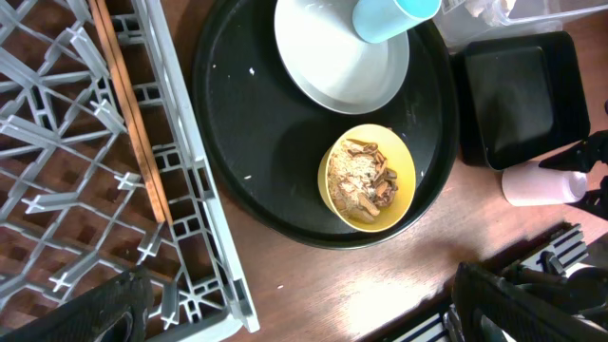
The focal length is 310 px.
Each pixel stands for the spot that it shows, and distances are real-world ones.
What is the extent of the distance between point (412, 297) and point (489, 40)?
39.6cm

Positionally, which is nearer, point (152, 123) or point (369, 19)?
point (152, 123)

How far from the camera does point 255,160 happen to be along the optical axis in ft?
1.130

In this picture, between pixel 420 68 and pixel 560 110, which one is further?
pixel 560 110

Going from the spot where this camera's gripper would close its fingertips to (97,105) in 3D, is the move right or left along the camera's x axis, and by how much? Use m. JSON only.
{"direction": "left", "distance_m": 0.142}

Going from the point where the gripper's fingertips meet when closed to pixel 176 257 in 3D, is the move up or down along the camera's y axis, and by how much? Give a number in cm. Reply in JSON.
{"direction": "down", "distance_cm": 5.2}

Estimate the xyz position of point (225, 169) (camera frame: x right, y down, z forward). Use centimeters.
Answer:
(-8.4, -0.2, 32.8)

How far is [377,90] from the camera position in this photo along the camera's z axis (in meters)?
0.406

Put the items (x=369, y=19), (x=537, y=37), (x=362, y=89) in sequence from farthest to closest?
(x=537, y=37) > (x=362, y=89) > (x=369, y=19)

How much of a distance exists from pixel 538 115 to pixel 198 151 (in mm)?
586

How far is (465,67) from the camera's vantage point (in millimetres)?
426

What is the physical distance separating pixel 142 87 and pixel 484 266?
0.524 m

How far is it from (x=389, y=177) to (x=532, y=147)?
326 millimetres

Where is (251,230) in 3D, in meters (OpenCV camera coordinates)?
(-0.059, 0.065, 0.342)

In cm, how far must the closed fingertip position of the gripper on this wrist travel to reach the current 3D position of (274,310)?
28.2

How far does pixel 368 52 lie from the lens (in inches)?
16.01

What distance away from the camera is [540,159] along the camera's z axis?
1.762 ft

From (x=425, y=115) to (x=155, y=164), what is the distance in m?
0.356

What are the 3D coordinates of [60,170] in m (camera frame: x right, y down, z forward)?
(-0.221, -0.001, 0.276)

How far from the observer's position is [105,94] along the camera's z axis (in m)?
0.283

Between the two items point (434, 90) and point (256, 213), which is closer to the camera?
point (256, 213)

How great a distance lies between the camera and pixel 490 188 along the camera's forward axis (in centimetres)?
49.0

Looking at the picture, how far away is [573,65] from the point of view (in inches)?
21.21

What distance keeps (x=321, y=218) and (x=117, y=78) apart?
254mm

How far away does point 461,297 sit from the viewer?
91 millimetres

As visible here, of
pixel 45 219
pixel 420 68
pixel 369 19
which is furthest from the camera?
pixel 420 68

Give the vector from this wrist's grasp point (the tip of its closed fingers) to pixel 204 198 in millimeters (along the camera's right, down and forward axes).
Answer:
(-78, -13, 147)
